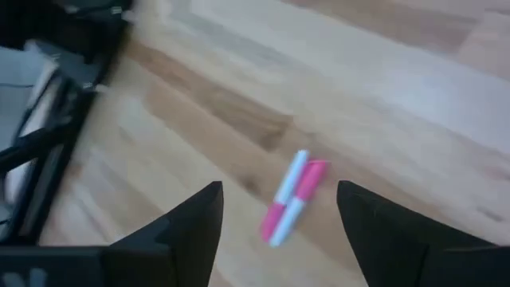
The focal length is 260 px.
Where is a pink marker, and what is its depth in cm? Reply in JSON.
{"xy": [314, 171], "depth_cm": 21.6}
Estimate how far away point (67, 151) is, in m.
0.393
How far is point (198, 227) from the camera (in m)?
0.074
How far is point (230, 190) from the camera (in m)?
0.262
